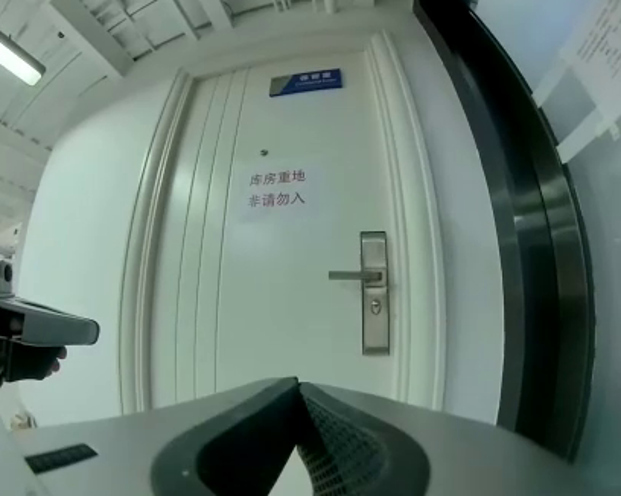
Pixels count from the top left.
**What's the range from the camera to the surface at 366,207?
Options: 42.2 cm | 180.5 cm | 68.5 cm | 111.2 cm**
68.5 cm

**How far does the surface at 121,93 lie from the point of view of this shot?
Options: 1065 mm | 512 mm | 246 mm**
1065 mm

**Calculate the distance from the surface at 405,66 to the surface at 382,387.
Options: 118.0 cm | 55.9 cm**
118.0 cm

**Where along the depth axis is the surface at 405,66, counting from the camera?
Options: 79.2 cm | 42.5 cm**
79.2 cm

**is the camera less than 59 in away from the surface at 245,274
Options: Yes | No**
Yes

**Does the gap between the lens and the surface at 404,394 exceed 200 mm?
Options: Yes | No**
Yes

